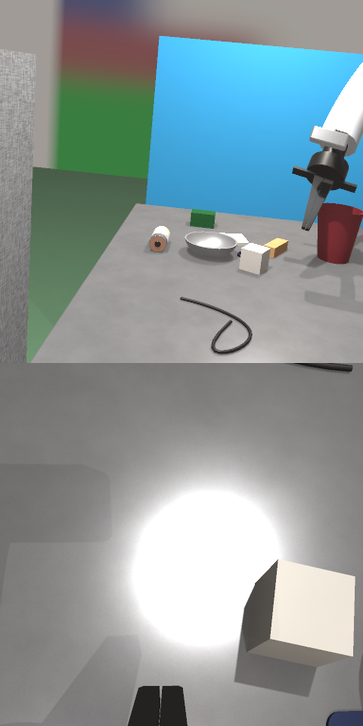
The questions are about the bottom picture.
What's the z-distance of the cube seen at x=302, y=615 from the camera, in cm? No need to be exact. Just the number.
20
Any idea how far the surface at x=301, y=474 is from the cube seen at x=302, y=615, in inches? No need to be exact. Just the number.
4
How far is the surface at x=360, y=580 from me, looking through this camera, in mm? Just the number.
255
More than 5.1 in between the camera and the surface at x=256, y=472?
yes
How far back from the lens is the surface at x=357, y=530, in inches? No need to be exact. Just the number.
11
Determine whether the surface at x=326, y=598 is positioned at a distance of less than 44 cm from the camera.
yes
